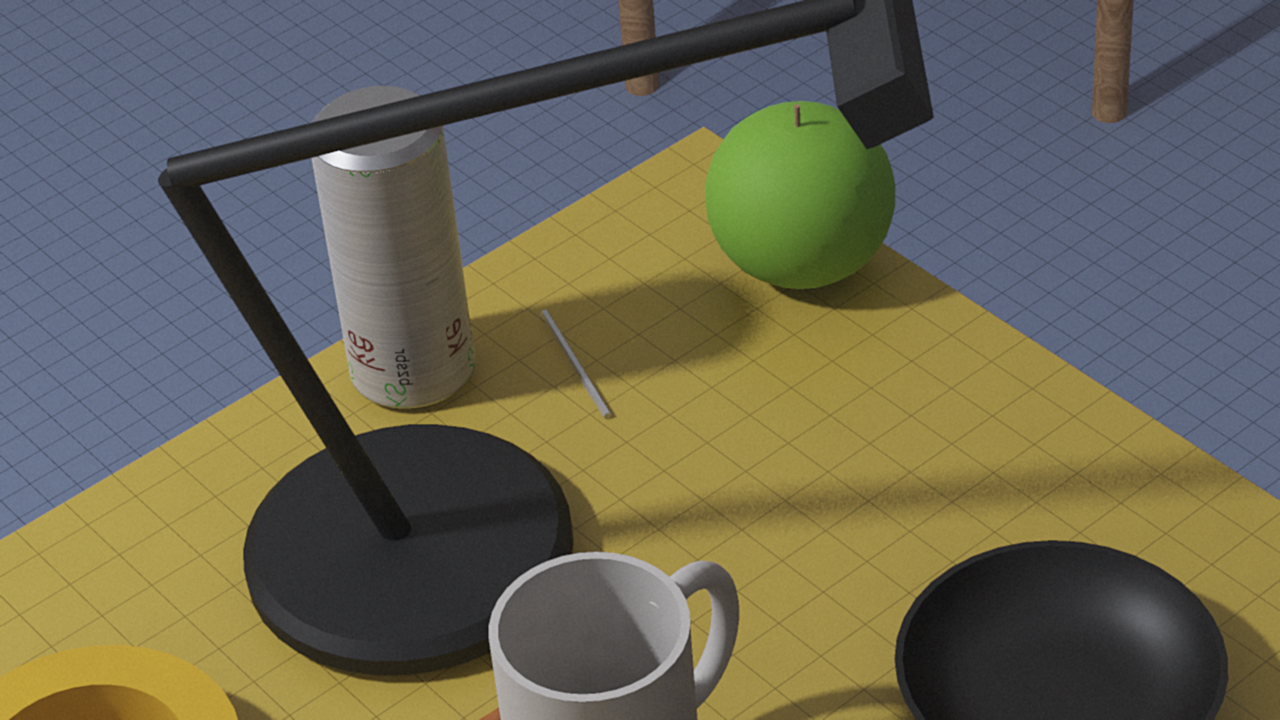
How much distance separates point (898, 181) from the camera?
2.311 m

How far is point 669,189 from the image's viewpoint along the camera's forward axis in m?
1.325

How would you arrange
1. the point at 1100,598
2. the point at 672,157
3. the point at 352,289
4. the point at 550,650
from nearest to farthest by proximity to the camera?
the point at 550,650 → the point at 1100,598 → the point at 352,289 → the point at 672,157

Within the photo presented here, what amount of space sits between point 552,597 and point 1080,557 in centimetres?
21.5

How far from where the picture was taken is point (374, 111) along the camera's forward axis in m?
1.014

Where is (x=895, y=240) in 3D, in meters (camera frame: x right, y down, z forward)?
(0.196, -0.091, 2.258)

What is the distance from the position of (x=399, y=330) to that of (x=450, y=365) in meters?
0.033

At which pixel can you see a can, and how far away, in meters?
(396, 260), 1.170 meters

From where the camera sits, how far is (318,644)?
3.654 ft

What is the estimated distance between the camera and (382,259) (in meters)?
1.169

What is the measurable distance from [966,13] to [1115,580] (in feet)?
4.639

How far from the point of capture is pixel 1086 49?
2.422 m

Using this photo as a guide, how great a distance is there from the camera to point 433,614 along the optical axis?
1.116 metres

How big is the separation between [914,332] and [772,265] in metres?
0.067

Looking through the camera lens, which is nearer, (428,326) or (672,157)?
(428,326)

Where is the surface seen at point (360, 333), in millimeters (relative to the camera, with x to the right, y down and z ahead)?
(-114, -11, 1202)

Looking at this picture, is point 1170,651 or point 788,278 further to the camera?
point 788,278

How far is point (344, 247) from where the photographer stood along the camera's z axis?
1.172 metres
